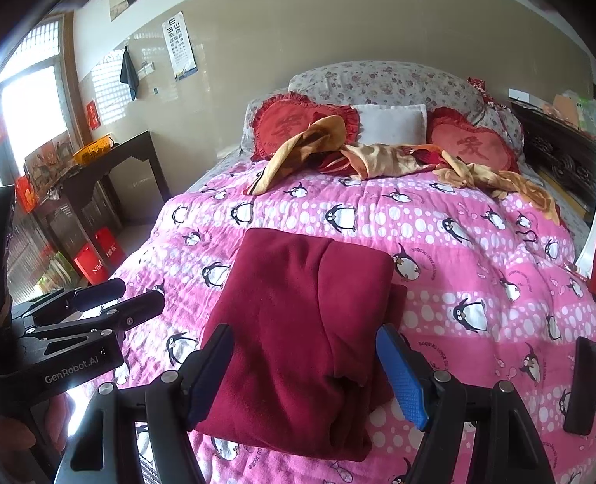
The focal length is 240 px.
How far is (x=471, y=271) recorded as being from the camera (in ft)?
0.890

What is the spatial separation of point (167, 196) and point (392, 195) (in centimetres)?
192.4

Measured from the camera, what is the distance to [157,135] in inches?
58.36

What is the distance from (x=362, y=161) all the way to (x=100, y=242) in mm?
1628

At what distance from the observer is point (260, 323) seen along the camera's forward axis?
0.223 meters

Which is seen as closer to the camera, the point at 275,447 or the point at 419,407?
the point at 419,407

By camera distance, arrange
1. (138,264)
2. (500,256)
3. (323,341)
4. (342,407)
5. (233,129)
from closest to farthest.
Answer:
1. (342,407)
2. (323,341)
3. (500,256)
4. (138,264)
5. (233,129)

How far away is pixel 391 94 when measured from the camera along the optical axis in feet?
2.659

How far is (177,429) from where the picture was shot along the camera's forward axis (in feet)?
0.145

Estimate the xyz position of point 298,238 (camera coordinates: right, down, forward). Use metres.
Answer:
(0.000, -0.005, 0.318)

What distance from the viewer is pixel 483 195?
1.227 feet

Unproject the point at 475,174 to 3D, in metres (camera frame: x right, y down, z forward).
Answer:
(0.459, -0.189, 0.481)

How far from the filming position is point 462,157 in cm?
69.7

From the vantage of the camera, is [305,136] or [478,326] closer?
[478,326]

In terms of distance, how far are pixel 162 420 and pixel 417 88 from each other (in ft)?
3.771

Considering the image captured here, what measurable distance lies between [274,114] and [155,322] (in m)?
0.905

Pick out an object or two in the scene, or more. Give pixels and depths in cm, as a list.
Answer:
- garment [299,301]: 24.1 cm

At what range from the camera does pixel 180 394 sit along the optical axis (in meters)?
0.061
